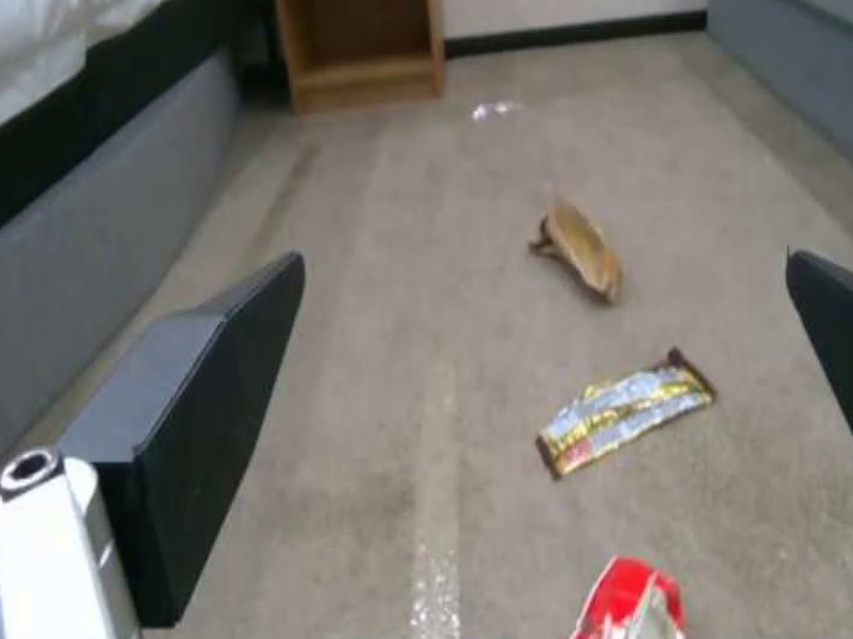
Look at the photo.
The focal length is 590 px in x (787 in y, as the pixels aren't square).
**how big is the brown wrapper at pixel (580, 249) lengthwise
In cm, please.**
~15.1 centimetres

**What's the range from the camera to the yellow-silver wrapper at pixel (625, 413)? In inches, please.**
~25.8 inches

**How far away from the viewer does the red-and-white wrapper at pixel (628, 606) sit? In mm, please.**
~449 millimetres

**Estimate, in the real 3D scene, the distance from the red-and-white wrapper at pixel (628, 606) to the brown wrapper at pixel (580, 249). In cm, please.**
~45.7 centimetres

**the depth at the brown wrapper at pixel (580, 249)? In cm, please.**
~85.4 centimetres

